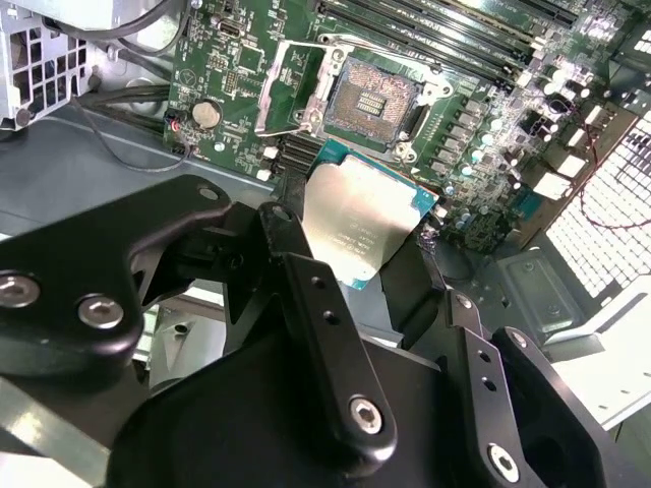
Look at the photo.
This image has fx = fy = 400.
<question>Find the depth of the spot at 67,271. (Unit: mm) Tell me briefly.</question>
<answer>Depth: 65 millimetres.</answer>
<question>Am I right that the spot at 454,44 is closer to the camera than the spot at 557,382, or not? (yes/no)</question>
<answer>No.</answer>
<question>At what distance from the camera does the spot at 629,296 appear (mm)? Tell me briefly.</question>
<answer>Depth: 231 millimetres.</answer>
